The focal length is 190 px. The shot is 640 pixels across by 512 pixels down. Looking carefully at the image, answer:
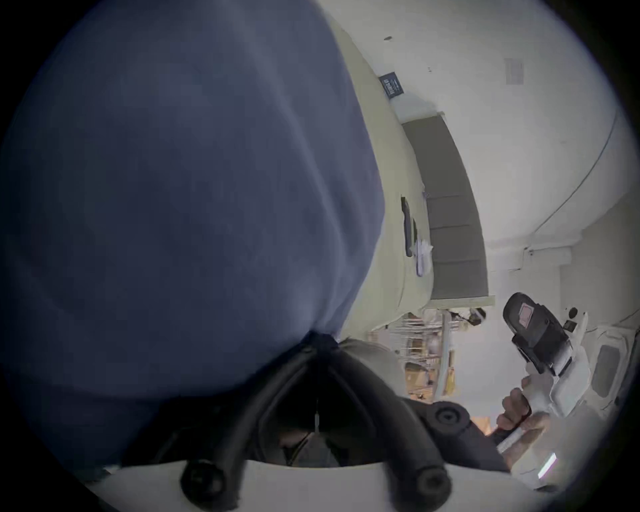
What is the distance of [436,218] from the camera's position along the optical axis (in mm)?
780

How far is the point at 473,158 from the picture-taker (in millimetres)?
1127

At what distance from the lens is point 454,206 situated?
74.2 centimetres

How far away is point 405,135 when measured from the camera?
89.9cm

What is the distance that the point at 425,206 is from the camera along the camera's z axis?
790mm

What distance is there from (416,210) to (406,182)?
134 millimetres

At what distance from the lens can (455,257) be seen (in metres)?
0.709

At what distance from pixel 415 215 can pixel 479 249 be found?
41.6 cm

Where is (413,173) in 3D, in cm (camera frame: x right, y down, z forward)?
(39.4, -34.9, 68.7)

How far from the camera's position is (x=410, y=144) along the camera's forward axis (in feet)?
2.867

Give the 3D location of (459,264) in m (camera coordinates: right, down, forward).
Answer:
(0.620, 0.038, 0.698)

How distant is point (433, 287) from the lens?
29.27 inches

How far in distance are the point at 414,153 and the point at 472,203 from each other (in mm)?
431

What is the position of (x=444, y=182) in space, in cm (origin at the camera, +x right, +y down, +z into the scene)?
(63.3, -37.6, 78.1)

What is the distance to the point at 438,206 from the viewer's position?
2.562 feet
